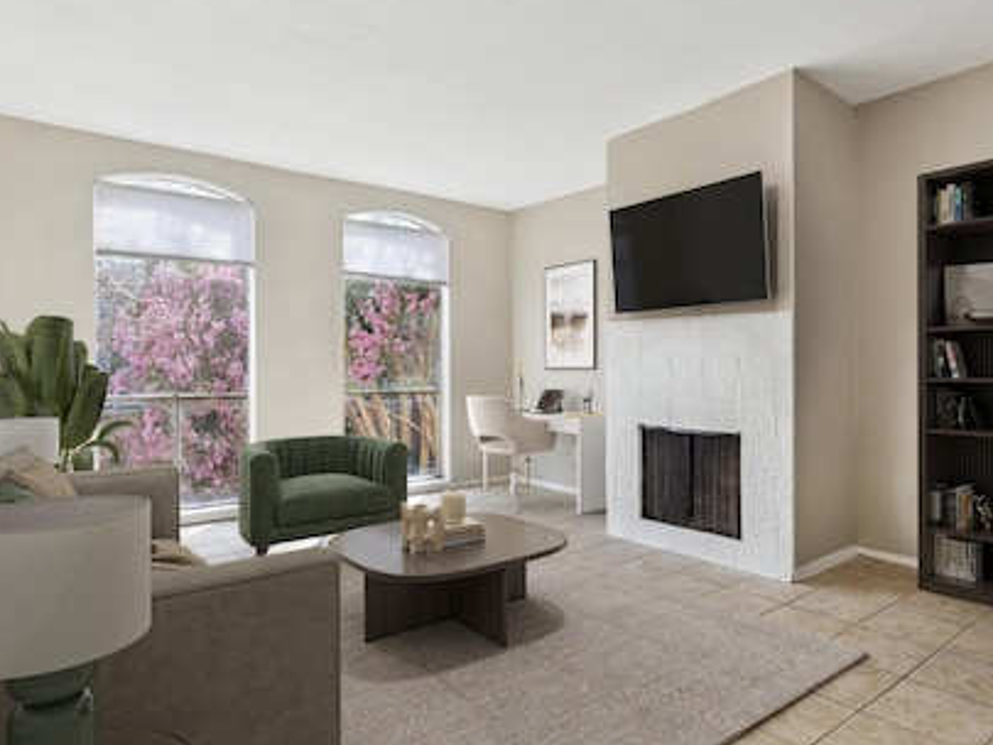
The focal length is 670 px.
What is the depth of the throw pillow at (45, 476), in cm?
242.2
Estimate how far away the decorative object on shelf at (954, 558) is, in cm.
356.2
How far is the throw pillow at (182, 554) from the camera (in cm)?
236.0
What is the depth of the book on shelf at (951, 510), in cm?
354.7
